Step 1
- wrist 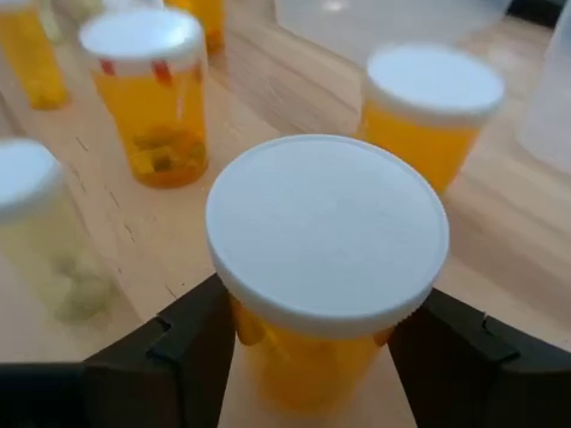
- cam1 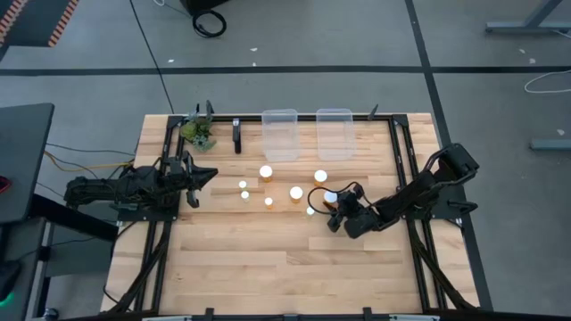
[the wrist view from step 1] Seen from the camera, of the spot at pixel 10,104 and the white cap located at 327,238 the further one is the spot at pixel 10,104.
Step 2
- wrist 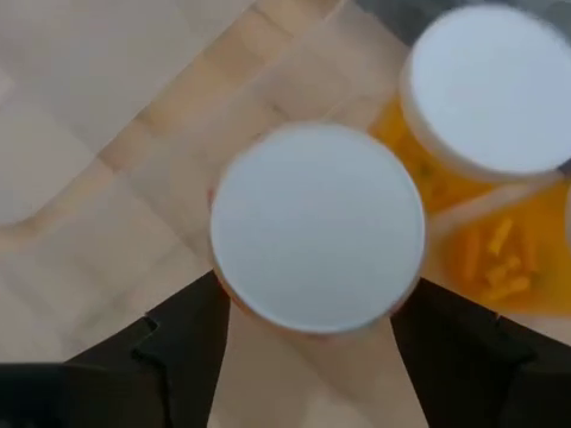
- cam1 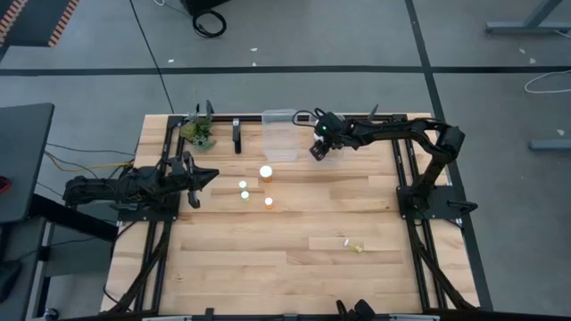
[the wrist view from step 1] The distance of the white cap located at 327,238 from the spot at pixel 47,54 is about 220 mm.
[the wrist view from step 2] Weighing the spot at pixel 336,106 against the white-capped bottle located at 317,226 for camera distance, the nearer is the white-capped bottle located at 317,226.
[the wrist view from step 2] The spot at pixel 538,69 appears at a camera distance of 95 mm.
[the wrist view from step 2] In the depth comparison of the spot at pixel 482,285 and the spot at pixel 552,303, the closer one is the spot at pixel 552,303.
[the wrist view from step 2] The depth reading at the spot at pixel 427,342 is 84 mm.
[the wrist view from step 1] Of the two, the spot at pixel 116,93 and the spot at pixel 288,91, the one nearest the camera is the spot at pixel 116,93.
